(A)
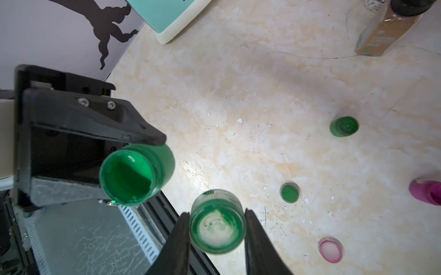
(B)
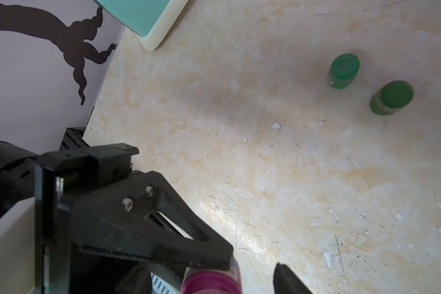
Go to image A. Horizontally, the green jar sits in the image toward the left.
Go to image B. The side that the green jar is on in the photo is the right.
